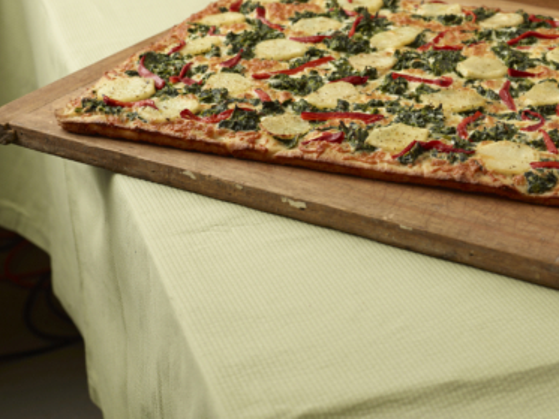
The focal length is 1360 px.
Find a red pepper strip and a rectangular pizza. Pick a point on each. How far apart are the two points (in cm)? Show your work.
Red pepper strip: at (295, 69), depth ≈ 103.7 cm
Rectangular pizza: at (465, 99), depth ≈ 99.1 cm
Gap in the image plane ≈ 13.1 cm
Depth gap = 103.7 − 99.1 = 4.6 cm
Total distance = √(gap in the image plane² + depth gap²) = √(13.1² + 4.6²) = 13.9 cm
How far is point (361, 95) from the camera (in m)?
0.998
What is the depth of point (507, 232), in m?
0.856
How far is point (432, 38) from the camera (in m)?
1.107
